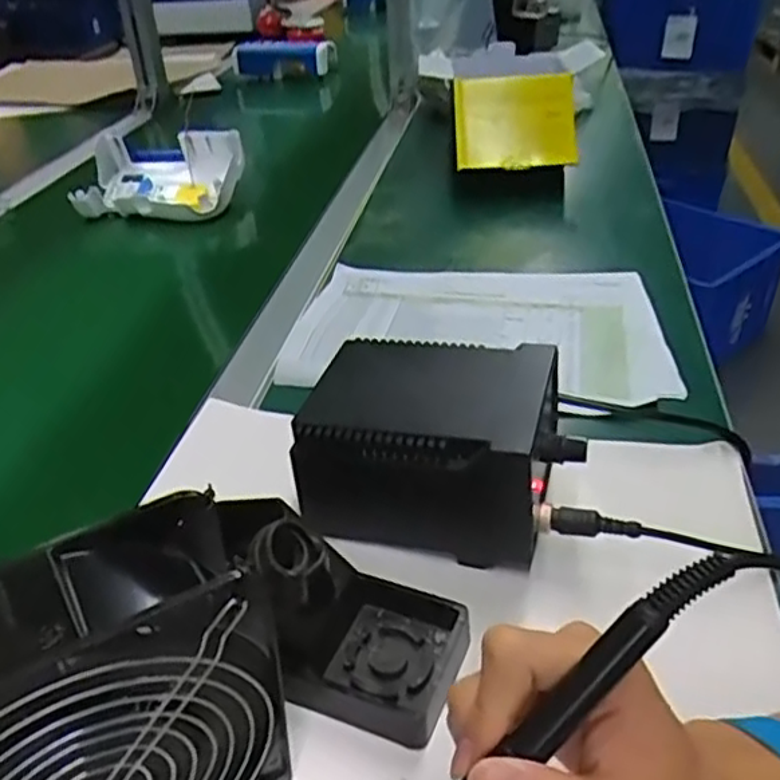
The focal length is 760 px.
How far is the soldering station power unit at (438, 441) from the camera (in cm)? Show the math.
Endpoints: (289, 454), (586, 454)
Actual span ≈ 18.4 cm
Apparent span = 586 - 289 = 297 px
Distance from the camera = focal length · actual span / apparent span = 760 · 18.4 / 297 = 47.1 cm
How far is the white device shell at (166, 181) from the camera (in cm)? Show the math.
Endpoints: (68, 193), (234, 189)
Actual span ≈ 21.1 cm
Apparent span = √((234 - 68)² + (193 - 189)²) = 166 px
Distance from the camera = focal length · actual span / apparent span = 760 · 21.1 / 166 = 96.6 cm
